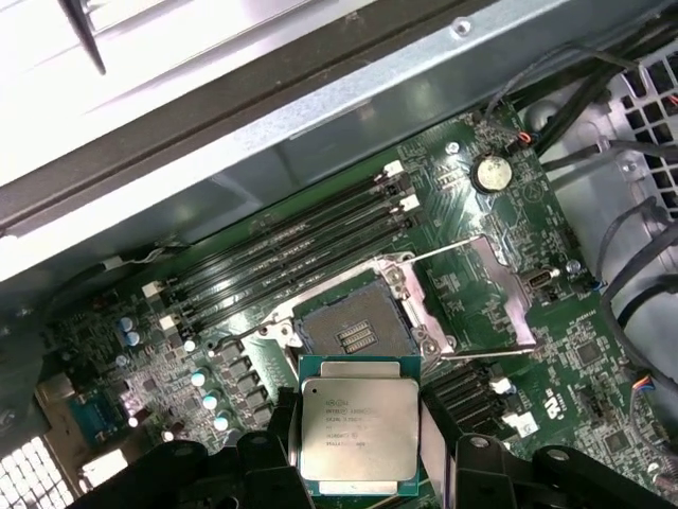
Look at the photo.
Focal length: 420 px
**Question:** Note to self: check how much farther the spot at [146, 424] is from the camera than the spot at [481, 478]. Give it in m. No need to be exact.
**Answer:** ~0.16m.

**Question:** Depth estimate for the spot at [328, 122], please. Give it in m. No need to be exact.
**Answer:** ~0.14m.

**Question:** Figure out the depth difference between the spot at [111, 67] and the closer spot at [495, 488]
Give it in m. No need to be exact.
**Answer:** ~0.18m.

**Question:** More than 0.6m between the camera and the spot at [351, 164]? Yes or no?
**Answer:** No.

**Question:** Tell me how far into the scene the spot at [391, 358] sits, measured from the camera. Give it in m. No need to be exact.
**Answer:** ~0.15m.

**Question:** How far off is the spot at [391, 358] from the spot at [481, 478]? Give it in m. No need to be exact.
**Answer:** ~0.07m.

